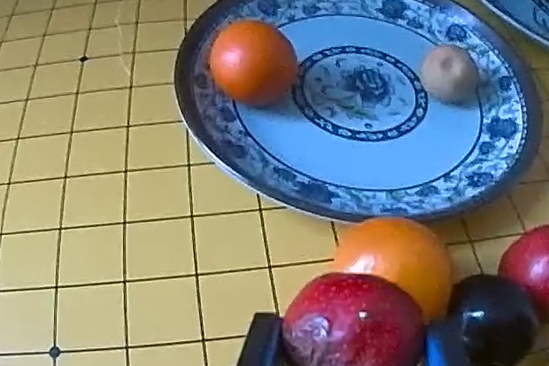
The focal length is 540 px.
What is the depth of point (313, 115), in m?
0.208
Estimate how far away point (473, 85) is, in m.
0.215
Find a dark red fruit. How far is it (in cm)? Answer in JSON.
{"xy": [353, 340], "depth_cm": 10.5}
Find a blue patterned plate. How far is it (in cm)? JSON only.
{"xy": [486, 163], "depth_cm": 20.2}
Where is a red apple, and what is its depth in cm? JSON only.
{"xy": [548, 271], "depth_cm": 15.4}
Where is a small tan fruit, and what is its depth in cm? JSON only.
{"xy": [448, 72], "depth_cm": 20.9}
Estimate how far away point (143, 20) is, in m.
0.237
